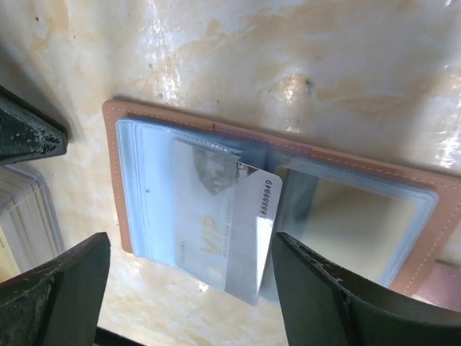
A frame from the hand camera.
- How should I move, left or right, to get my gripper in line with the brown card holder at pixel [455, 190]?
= right
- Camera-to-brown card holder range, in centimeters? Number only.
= 12.5
